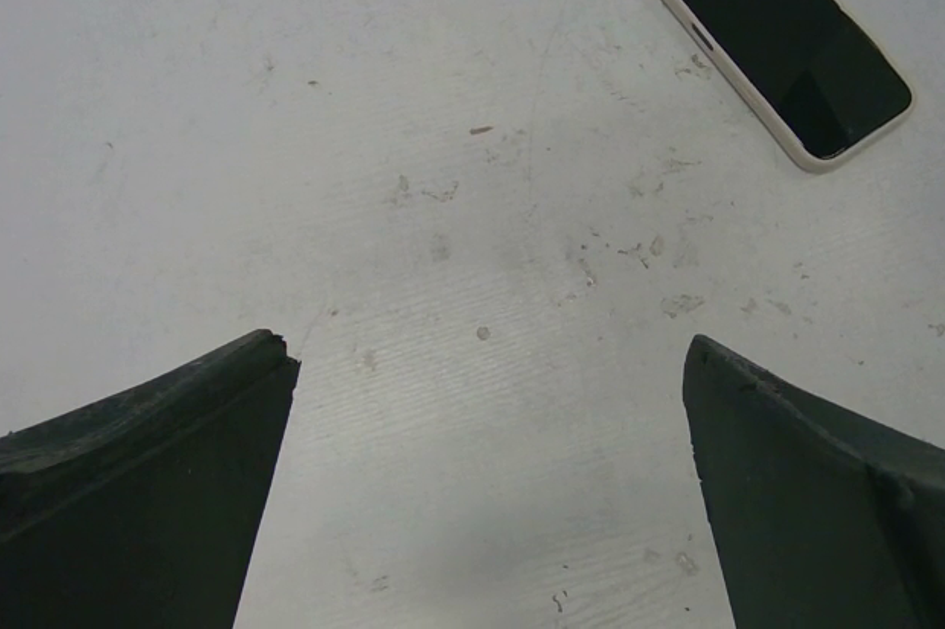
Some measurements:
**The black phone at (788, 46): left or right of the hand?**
right

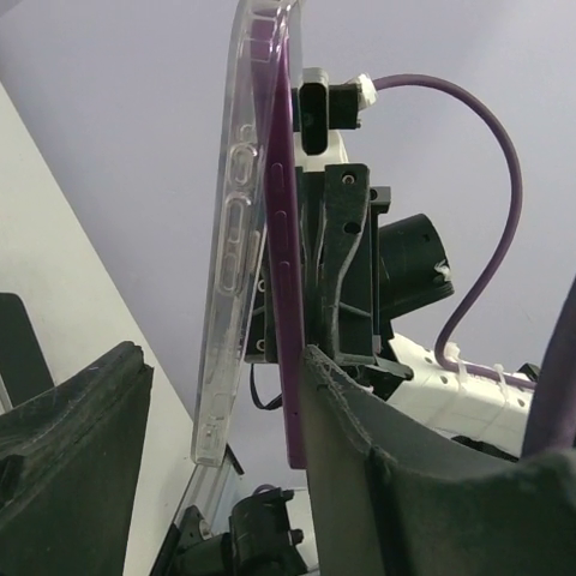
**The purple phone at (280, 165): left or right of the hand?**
right

